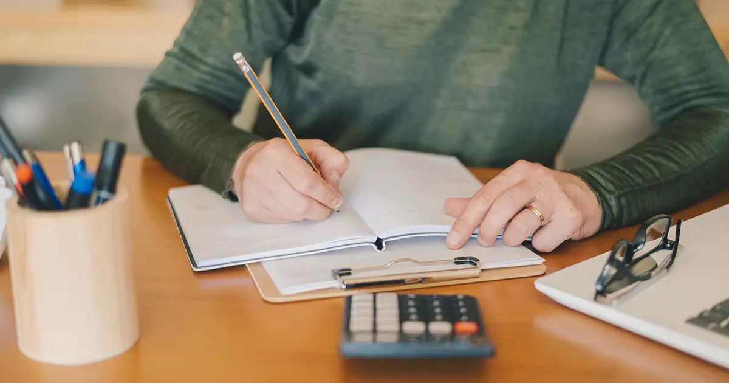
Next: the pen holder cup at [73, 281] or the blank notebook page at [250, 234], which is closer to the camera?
the pen holder cup
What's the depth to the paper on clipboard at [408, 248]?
0.845 meters
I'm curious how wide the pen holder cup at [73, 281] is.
0.076 meters
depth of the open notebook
0.867 meters
